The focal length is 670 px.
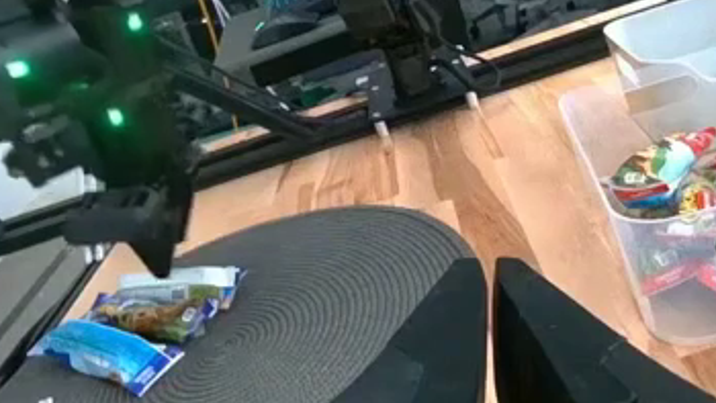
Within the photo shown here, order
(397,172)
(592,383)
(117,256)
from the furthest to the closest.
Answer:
1. (117,256)
2. (397,172)
3. (592,383)

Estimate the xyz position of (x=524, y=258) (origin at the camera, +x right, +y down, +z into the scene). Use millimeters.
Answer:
(114, 39, 442)

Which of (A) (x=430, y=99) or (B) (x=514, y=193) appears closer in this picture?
(B) (x=514, y=193)

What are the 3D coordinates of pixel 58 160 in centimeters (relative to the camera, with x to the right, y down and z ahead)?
(-19.8, -2.8, 46.0)

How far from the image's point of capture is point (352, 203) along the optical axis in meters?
0.616

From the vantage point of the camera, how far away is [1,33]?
1.280ft

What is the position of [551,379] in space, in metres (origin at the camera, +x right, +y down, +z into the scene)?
(0.020, 0.018, 0.067)

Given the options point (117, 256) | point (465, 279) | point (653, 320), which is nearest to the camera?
point (465, 279)

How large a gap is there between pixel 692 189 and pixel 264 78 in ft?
2.866

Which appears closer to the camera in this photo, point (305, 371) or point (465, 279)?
point (465, 279)

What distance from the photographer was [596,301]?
379 mm

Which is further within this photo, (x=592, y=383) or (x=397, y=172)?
(x=397, y=172)

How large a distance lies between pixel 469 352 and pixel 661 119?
1.438ft

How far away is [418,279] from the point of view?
463mm

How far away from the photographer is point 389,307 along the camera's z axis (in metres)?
0.447

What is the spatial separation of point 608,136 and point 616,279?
0.193 meters

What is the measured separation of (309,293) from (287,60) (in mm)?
701

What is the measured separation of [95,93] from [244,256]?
0.213m

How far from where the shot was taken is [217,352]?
18.72 inches

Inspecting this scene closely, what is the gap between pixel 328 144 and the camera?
77.9 centimetres

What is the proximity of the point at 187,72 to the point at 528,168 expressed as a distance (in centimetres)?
40.7

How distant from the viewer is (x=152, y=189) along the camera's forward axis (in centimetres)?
44.5

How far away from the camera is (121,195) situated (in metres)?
0.442
